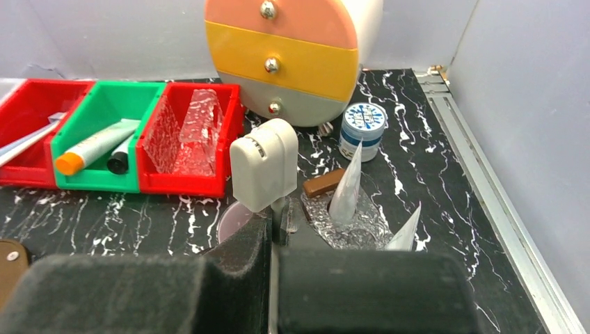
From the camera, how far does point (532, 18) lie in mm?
421

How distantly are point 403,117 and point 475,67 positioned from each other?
6.57 inches

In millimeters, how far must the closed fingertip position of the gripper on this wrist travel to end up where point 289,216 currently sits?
36

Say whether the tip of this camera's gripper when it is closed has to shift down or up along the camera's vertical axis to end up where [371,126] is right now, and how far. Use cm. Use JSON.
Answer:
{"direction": "up", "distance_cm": 8.1}

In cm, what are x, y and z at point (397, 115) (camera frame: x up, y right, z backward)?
(10.0, 18.6, -54.8)

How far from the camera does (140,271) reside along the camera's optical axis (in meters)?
0.03

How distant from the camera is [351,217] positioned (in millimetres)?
338

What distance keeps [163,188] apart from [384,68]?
0.50 m

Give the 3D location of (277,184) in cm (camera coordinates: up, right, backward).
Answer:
(-0.5, -0.6, -10.7)

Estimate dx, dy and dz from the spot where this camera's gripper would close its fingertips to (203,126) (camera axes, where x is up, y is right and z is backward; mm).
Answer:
(74, -114, -248)

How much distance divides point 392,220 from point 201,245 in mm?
262

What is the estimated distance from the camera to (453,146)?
51.1 centimetres

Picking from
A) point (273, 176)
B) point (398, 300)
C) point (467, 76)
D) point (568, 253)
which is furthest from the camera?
point (467, 76)

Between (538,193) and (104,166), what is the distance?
64.5 cm

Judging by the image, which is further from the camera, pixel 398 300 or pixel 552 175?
pixel 552 175

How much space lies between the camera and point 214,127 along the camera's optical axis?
421 mm

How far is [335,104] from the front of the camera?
17.15 inches

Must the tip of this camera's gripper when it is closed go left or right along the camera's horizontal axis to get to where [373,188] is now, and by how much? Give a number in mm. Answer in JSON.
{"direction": "right", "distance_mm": 124}

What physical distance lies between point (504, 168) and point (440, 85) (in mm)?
235

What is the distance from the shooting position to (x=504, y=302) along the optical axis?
1.150 ft

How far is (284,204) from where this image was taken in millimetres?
129

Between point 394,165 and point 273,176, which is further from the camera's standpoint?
point 394,165

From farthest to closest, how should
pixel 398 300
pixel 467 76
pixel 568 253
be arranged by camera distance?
pixel 467 76, pixel 568 253, pixel 398 300

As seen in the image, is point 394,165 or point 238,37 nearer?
point 238,37

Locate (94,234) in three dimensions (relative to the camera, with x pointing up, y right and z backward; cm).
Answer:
(-8.8, -27.7, -41.1)

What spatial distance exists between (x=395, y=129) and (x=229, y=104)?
0.28 metres

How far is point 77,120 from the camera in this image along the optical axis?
0.44m
